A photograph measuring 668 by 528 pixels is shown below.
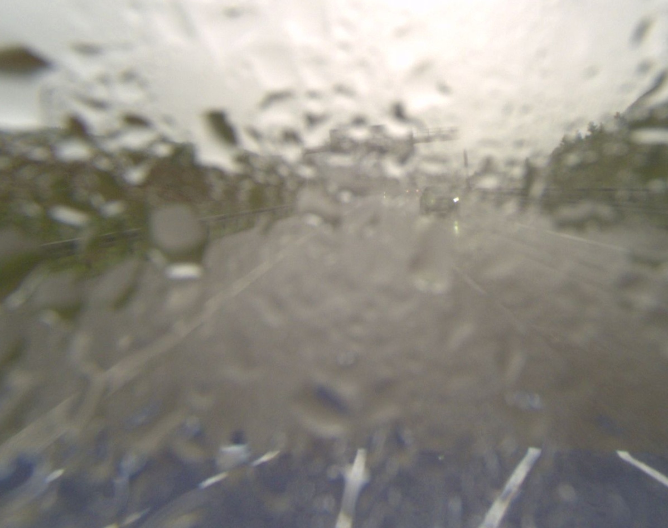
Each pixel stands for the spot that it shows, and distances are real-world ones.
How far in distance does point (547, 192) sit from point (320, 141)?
41193 millimetres

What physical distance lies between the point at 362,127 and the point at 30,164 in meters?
49.1

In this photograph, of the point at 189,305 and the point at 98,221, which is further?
the point at 98,221

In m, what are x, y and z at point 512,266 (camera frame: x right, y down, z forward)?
(3.59, 0.02, 10.03)

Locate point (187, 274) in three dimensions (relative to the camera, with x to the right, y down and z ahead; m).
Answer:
(-3.04, 0.14, 11.01)

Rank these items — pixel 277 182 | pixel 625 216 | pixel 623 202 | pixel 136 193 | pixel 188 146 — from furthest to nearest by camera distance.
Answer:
1. pixel 277 182
2. pixel 188 146
3. pixel 136 193
4. pixel 623 202
5. pixel 625 216

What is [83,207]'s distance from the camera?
19.8m

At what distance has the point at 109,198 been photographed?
22813 mm

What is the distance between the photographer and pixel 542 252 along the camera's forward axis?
37.9ft

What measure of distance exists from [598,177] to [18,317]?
8339 cm

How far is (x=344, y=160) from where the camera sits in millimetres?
66859

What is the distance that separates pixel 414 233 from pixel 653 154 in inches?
2610

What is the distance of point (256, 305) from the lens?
7596 mm

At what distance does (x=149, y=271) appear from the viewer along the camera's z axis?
11.7m

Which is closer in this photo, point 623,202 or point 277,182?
point 623,202

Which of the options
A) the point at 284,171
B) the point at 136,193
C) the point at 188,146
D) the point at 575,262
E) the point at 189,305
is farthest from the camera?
the point at 284,171

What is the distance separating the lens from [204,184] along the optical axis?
126ft

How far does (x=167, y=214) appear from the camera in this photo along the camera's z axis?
83.6 feet

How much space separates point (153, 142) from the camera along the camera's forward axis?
125 feet

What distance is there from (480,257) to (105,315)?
25.5 feet

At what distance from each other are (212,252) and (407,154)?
180 feet

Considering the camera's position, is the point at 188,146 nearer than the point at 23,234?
No

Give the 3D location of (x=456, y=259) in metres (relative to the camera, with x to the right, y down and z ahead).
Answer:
(2.81, -0.15, 11.43)
